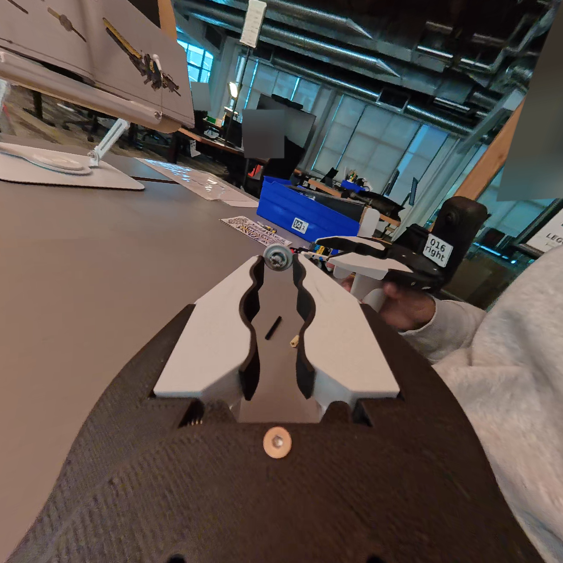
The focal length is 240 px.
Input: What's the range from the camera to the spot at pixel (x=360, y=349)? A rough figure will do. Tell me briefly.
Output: Looks like 8 cm.
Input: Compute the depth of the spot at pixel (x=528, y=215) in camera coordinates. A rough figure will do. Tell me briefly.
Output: I'd say 460 cm.
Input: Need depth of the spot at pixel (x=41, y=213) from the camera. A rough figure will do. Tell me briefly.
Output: Depth: 29 cm.
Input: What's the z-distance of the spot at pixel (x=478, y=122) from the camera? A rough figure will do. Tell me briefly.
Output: Estimated at 471 cm.
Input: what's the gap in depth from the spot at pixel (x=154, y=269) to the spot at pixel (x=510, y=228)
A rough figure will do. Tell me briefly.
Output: 442 cm.
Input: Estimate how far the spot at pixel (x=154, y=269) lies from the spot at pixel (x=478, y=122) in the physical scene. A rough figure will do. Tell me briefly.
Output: It comes to 679 cm.
